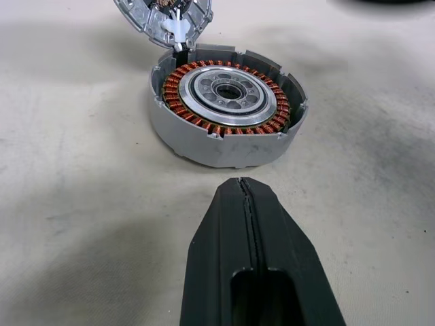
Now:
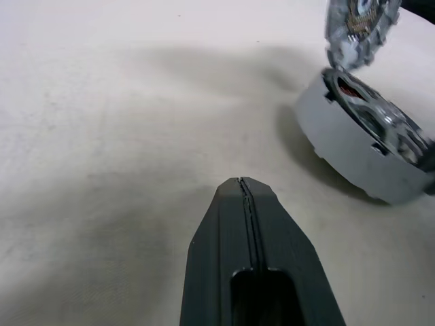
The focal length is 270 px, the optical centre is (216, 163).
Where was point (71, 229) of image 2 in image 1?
[37, 282]
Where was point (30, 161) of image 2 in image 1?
out of view
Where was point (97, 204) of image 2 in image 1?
[63, 247]
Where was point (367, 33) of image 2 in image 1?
moved
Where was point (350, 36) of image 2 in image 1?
moved
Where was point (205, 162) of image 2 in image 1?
[176, 181]
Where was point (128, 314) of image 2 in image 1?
out of view
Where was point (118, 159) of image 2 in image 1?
[82, 192]
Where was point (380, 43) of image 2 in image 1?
moved
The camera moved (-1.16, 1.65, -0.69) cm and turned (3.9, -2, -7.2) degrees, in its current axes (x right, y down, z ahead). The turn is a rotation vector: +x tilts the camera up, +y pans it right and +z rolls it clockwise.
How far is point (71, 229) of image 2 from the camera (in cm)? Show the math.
Match in image 1: (37, 282)
Lens distortion: small
Corrected for the turn = (37, 282) rotated by (-3.9, 2, 7.2) degrees = (31, 278)
Shift in y = 278 − 229 = 49 px
Pixels from centre = 278 − 163 = 115 px
Depth = (focal length × move down − pixels from centre × move ahead) ÷ shift = (270 × 1.65 − 115 × (-0.69)) ÷ 49 = (445.5 − (-79.35)) ÷ 49 = 524.85 ÷ 49 = 10.7 cm
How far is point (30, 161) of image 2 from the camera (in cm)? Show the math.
Match in image 1: out of view, so can't triangulate
Depth by eye ≈ 12.3 cm
